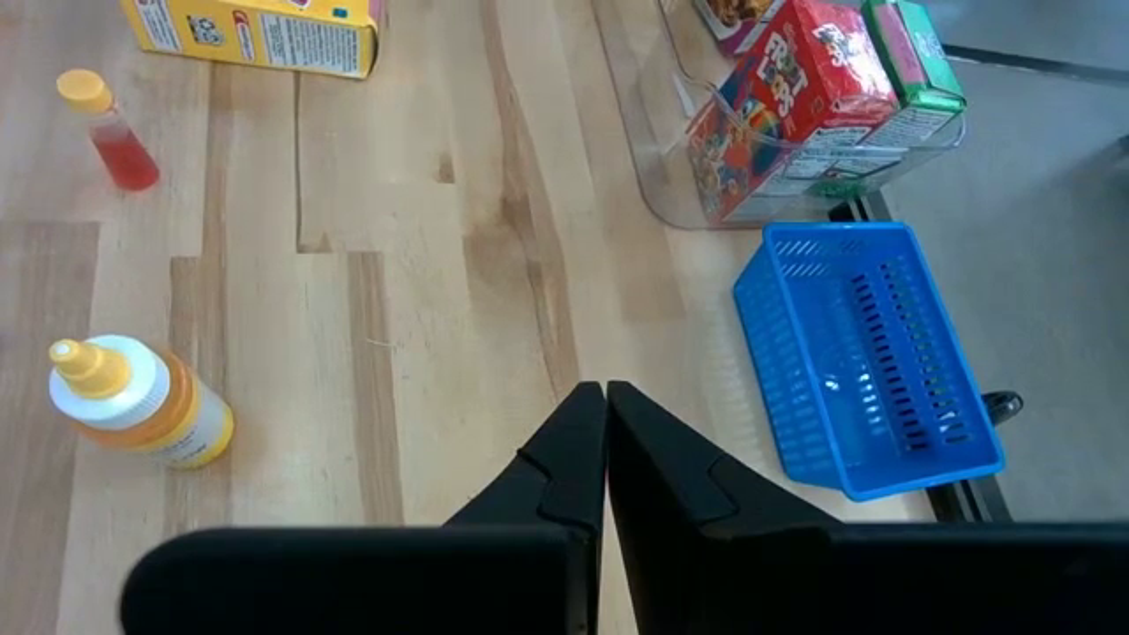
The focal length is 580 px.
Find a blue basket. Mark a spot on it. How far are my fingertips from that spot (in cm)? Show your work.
Where the fingertips would meet: pixel (617, 415), depth: about 10.9 cm
Blue basket: pixel (875, 353), depth: about 37.3 cm
Forward = object depth - fingertip depth = 37.3 - 10.9 = 26.4 cm
Right of the fingertips: about 19.4 cm
Down from the fingertips: about 0.5 cm
Straight-line distance = sqrt(forward^2 + right^2 + down^2) = sqrt(26.4^2 + 19.4^2 + 0.5^2) = 32.8 cm
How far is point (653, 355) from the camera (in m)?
0.34
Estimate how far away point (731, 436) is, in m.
0.34
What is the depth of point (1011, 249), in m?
1.55
